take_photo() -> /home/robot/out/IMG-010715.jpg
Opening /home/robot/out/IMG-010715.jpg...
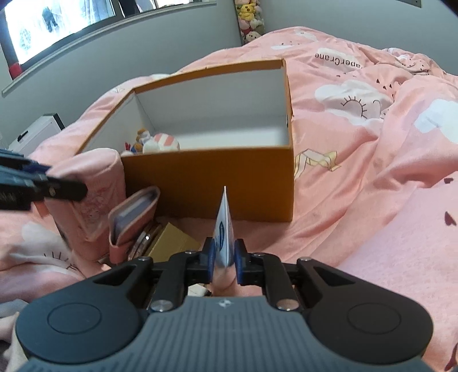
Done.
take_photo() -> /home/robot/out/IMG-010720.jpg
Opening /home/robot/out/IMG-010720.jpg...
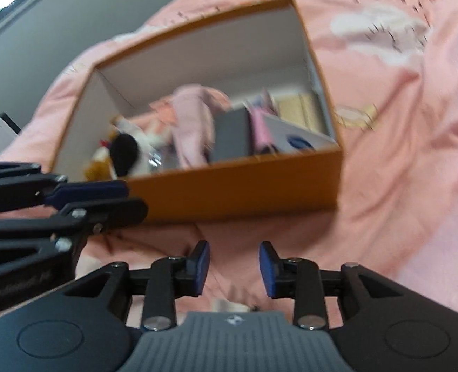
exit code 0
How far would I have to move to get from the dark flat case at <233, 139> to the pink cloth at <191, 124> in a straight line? 4.5 centimeters
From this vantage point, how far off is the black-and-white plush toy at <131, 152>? 25.5 centimeters
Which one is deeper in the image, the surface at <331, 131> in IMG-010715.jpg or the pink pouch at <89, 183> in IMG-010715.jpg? the surface at <331, 131> in IMG-010715.jpg
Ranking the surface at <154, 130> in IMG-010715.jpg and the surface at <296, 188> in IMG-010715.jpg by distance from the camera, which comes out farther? the surface at <154, 130> in IMG-010715.jpg
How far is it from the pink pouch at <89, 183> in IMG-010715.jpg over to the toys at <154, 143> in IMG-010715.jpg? 15.7 centimeters
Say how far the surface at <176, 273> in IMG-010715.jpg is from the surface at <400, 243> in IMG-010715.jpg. 13.1 centimeters
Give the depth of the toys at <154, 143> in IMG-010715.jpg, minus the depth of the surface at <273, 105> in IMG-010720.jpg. 6.4 centimeters
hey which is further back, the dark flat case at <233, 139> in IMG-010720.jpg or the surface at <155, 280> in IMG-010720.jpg the dark flat case at <233, 139> in IMG-010720.jpg
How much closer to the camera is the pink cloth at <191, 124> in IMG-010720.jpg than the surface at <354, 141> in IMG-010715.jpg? 4.4 centimeters
